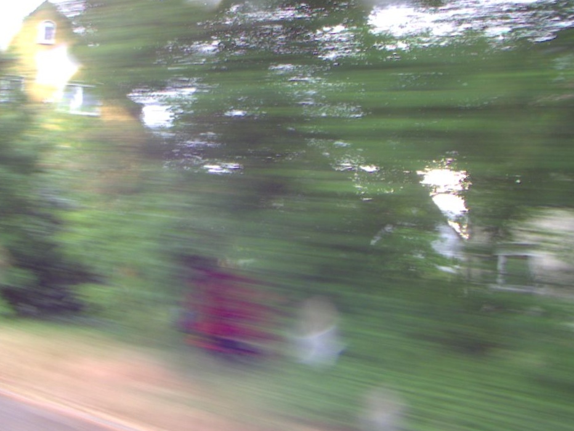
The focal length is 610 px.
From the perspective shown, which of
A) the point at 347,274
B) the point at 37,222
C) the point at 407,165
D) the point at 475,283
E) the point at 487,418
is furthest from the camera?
the point at 37,222

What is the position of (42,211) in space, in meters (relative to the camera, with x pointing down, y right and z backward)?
(-0.12, -5.13, -12.18)

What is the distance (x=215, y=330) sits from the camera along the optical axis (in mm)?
9217

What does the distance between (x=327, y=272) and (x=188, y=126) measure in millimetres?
1657

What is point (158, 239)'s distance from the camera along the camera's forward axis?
7.81 m

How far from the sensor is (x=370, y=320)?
202 inches

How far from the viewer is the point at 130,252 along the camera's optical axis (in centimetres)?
880

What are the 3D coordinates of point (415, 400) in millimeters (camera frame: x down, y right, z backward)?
(1282, 907, -4513)

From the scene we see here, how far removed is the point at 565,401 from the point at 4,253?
356 inches

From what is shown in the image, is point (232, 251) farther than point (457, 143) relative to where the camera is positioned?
Yes

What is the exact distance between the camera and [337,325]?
5008 millimetres

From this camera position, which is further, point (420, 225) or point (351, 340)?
point (420, 225)

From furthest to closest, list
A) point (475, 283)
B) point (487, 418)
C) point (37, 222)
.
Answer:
point (37, 222) > point (475, 283) > point (487, 418)

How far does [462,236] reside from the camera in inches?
162

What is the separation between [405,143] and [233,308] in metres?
5.89

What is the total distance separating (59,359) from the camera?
6630 millimetres

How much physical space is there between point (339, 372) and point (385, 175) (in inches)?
59.6

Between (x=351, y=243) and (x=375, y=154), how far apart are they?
1150 millimetres

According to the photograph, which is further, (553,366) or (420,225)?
(420,225)

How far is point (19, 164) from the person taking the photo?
34.9 ft

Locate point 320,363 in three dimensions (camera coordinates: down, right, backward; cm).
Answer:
(110, 25, -473)

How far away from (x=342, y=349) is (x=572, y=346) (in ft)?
5.10

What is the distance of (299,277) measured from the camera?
18.3 ft
